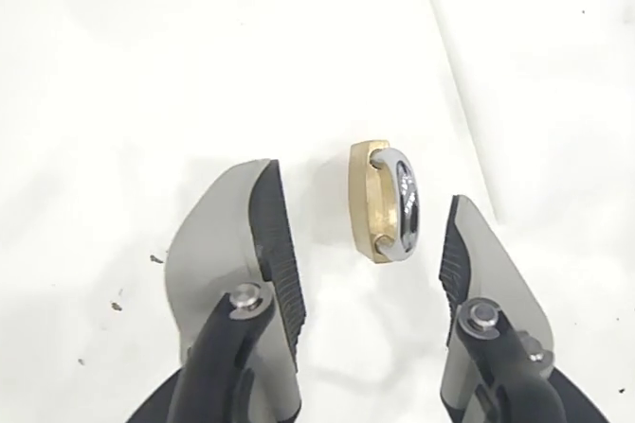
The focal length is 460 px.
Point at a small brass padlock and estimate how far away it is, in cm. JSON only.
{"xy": [368, 208], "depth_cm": 16.1}
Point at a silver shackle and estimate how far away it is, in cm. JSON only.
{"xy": [408, 208], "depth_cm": 13.6}
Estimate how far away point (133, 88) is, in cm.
16.7
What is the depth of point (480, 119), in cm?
20.0
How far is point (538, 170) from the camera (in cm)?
21.0
